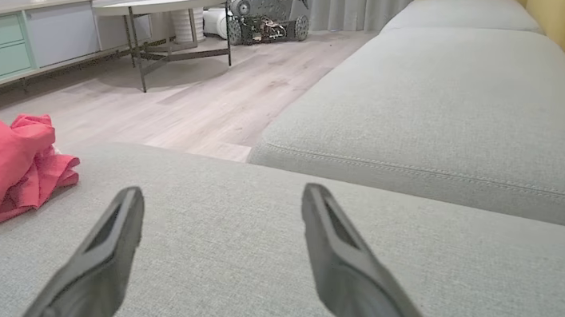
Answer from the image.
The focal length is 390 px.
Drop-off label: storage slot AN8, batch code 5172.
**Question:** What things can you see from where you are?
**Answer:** Grey sofa, pinkish-red cloth, table, cabinet, wheeled machine, curtain

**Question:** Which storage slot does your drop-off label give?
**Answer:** Slot AN8

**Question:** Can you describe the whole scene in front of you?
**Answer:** I'm looking across a light grey upholstered surface, with a long grey cushioned seat stretching away on the right and a pinkish-red cloth bunched up at the left. Beyond it is a pale wood-look floor with a round-topped, dark-legged table and a low white and green cabinet. At the back there is a wheeled machine with exposed parts near a grey curtain.

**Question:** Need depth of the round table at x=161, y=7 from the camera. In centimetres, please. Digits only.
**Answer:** 203.6

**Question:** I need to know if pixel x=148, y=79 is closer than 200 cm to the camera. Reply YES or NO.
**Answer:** NO.

